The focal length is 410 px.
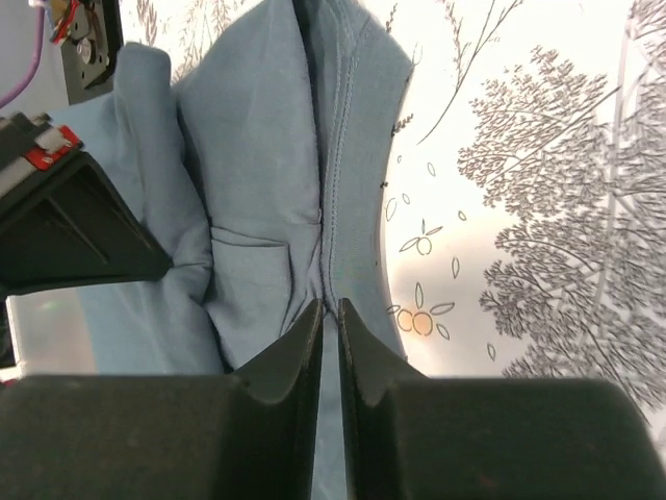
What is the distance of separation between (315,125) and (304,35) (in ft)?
0.131

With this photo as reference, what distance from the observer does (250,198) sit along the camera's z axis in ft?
0.651

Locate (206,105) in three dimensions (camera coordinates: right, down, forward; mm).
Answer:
(-64, -75, 205)

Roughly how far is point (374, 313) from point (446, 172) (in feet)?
0.213

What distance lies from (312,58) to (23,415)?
6.96 inches

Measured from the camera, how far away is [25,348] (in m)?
0.642

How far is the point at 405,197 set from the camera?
0.536 feet

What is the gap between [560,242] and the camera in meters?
0.129

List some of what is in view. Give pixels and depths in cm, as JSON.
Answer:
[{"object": "slate blue t-shirt", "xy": [261, 156], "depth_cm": 18.8}, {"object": "floral-print cloth", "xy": [520, 208], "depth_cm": 13.5}]

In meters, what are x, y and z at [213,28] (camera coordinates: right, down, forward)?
(-0.068, -0.128, 0.230)

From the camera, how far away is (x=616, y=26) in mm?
113

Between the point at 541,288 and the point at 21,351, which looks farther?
the point at 21,351

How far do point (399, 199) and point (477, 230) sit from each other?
34 millimetres

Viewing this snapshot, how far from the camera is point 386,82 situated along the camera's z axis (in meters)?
0.158

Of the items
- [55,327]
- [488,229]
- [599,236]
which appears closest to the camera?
[599,236]

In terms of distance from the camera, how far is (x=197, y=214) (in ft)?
0.723

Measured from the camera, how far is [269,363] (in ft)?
0.287
